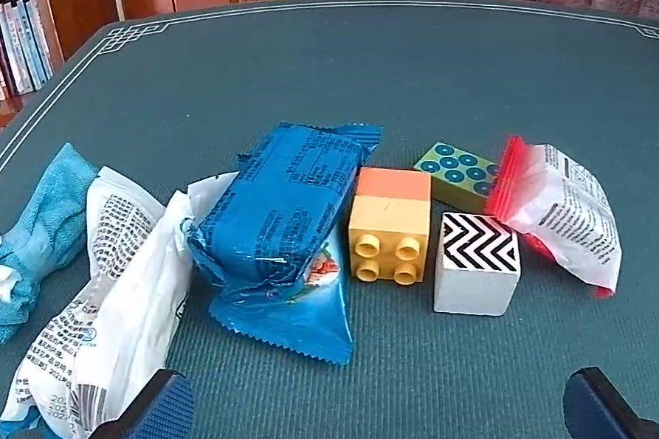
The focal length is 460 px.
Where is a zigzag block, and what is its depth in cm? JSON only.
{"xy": [477, 264], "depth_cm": 16.7}
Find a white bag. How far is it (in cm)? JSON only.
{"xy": [125, 286], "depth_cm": 14.2}
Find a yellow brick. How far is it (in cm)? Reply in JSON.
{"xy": [387, 234], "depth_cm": 17.7}
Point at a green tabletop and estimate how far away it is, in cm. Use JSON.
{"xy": [452, 76], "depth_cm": 32.9}
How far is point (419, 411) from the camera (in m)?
0.157
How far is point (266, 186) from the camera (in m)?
0.172
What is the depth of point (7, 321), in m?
0.150
